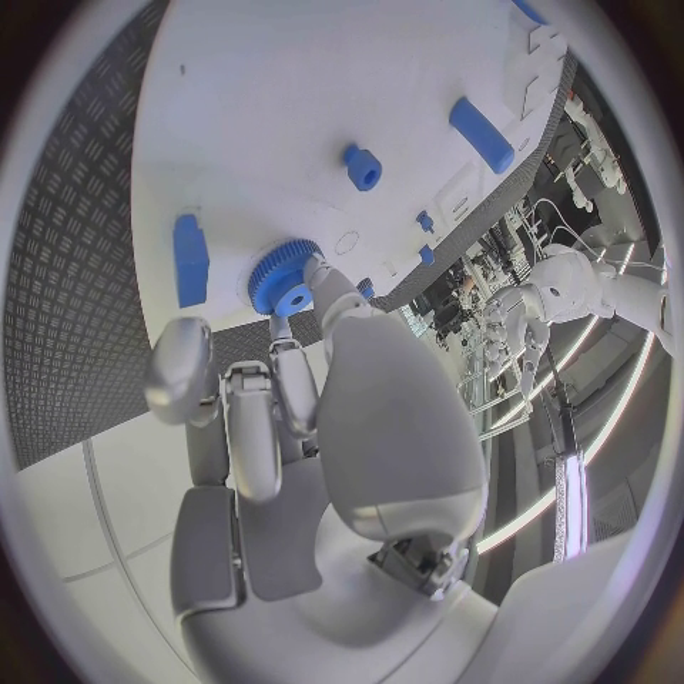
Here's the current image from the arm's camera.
<question>From the gear near (285, 277), how far is point (244, 314)? Use centimeters. Tell me briefly.</question>
<answer>roughly 5.5 centimeters</answer>
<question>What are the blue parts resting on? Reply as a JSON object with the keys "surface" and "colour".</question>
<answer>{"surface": "flat board", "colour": "white"}</answer>
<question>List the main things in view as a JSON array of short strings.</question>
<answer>["robot hand", "blue gear", "blue rectangular block", "blue cylinder", "small blue stepped part with a hole", "white board", "white robot arm in the background", "curved light strips"]</answer>
<question>Can you tell me whether the gear near (285, 277) or point (277, 195) is closer to the camera? Tell me briefly.</question>
<answer>Going with point (277, 195).</answer>
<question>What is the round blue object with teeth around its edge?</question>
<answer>It is a gear.</answer>
<question>How far into the scene is point (421, 214), counting from the camera? Use centimeters. Tell me briefly.</question>
<answer>Depth: 17.7 centimeters.</answer>
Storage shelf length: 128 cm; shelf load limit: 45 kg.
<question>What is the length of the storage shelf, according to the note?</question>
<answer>The storage shelf is 128 cm long.</answer>
<question>Please report the distance between the lens and point (374, 140). Use centimeters. Tell me briefly.</question>
<answer>Point (374, 140) sits about 7.7 centimeters away.</answer>
